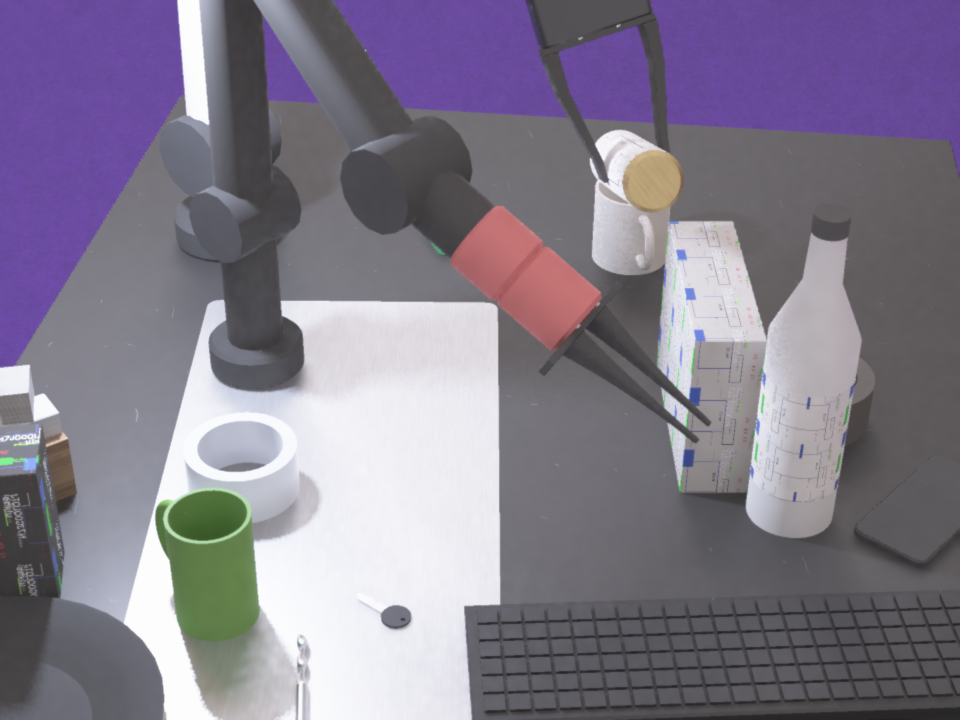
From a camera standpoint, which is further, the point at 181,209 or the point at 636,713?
the point at 181,209

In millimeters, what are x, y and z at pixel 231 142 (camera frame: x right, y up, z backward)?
(-222, 194, -1480)

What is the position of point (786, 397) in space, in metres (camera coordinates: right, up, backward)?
(0.252, -0.031, -1.362)

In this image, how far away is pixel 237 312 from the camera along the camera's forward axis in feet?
5.199

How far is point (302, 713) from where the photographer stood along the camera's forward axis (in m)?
1.250

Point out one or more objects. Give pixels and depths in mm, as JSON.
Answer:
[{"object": "block", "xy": [16, 395], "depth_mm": 1408}, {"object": "box", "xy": [711, 355], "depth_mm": 1403}]

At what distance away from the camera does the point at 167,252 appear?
5.998 feet

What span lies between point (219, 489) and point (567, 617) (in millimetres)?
297

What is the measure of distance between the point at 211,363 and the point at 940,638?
736 mm

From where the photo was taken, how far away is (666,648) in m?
1.299

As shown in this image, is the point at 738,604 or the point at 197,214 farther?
the point at 197,214

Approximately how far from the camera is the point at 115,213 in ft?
6.232

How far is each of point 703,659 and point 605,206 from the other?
62.1 centimetres

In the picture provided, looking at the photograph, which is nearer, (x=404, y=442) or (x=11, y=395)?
(x=11, y=395)

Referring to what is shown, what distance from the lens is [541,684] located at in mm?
1266

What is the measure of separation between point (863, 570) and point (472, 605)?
337 mm

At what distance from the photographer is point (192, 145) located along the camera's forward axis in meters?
1.745

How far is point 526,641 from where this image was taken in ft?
4.294
